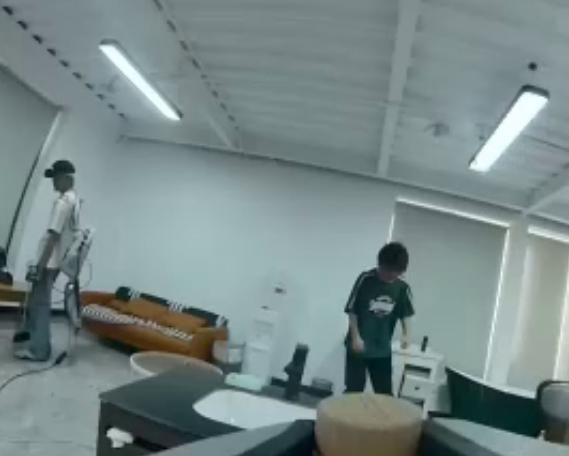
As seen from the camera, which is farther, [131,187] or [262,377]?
[131,187]

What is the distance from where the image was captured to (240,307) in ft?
12.73

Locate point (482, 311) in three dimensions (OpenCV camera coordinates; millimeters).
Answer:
(2356, 993, 3315)

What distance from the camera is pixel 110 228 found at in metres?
4.54

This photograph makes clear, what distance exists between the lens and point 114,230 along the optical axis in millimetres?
4516

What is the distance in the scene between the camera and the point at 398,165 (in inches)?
143.78

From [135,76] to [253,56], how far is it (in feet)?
3.36

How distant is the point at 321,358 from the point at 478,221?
2582 mm

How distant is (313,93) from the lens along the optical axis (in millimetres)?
2924

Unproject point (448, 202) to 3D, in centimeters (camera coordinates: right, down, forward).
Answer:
(201.9, -36.0, 369.8)

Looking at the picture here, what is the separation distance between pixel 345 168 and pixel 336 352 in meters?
2.17

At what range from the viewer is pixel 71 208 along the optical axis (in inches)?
103.86

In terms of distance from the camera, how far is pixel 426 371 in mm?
2847

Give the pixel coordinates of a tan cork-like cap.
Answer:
(368, 437)

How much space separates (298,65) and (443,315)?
10.112ft

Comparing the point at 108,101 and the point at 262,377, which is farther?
the point at 108,101

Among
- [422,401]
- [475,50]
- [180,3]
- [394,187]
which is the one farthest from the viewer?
[394,187]

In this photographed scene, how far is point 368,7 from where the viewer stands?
182.8 centimetres
